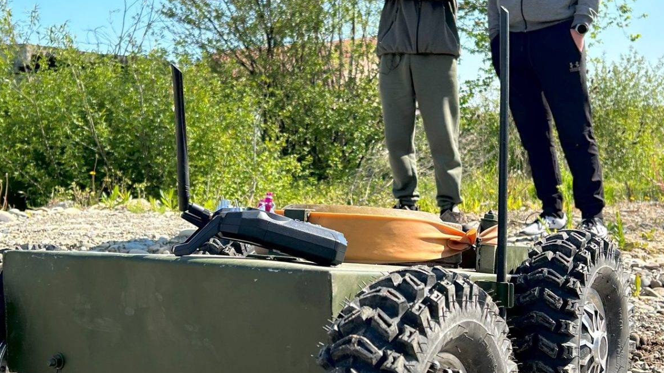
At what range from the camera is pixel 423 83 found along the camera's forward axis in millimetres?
4062

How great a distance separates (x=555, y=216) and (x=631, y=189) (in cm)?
626

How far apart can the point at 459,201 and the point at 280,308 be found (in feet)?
8.97

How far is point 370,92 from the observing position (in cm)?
1230

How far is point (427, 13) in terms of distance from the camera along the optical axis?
13.1 ft

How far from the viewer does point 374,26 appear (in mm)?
12746

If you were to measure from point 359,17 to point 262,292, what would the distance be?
1163 cm

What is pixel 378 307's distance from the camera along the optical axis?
1413 millimetres

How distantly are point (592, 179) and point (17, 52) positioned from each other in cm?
808

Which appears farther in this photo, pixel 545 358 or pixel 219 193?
pixel 219 193

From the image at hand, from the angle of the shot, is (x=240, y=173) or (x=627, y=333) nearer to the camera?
(x=627, y=333)

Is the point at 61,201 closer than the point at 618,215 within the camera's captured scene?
No

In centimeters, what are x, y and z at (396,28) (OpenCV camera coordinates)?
(34, -83, 403)

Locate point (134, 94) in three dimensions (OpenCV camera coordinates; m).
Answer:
(-2.30, -1.07, 9.03)

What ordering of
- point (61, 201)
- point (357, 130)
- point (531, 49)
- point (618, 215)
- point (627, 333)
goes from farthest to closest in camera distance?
1. point (357, 130)
2. point (61, 201)
3. point (618, 215)
4. point (531, 49)
5. point (627, 333)

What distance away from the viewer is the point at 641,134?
12.2 m

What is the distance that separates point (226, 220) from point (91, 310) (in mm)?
390

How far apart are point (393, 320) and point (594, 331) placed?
1016mm

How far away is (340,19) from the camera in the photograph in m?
12.7

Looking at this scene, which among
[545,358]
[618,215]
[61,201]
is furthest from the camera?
[61,201]

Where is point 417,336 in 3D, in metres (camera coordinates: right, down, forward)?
(0.15, 0.27, 1.39)

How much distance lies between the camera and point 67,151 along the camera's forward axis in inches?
347

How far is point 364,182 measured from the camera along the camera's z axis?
1035cm
